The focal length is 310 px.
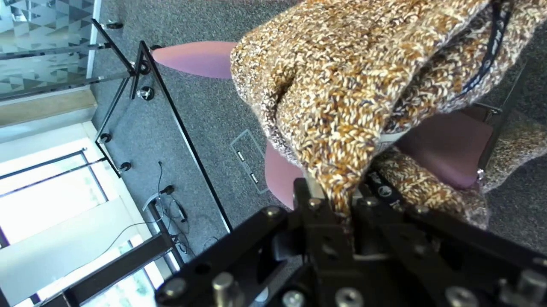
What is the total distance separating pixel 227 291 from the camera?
8.6 centimetres

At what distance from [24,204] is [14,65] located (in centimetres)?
142.9

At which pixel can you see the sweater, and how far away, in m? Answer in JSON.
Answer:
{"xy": [341, 97], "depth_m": 0.162}

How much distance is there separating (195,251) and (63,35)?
6.955 ft

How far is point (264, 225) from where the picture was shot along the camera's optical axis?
11.2cm

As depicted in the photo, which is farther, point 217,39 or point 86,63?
point 86,63

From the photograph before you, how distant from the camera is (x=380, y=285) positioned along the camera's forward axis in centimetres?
8.9

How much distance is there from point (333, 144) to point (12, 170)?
4.05 m

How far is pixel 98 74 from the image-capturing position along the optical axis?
2.89m

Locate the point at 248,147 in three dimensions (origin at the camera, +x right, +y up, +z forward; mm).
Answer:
(-137, 39, 1694)

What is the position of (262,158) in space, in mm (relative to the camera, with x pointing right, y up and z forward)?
(-59, -23, 1654)

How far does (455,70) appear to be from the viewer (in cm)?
16.6

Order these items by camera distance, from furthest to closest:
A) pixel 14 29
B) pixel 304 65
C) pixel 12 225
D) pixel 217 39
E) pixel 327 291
pixel 12 225, pixel 14 29, pixel 217 39, pixel 304 65, pixel 327 291

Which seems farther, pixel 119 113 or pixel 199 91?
pixel 119 113

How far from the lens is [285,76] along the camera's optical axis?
0.622ft

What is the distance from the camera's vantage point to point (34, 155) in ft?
10.86

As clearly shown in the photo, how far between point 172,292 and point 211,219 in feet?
7.69

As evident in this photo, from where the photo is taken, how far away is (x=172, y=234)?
2.96 meters
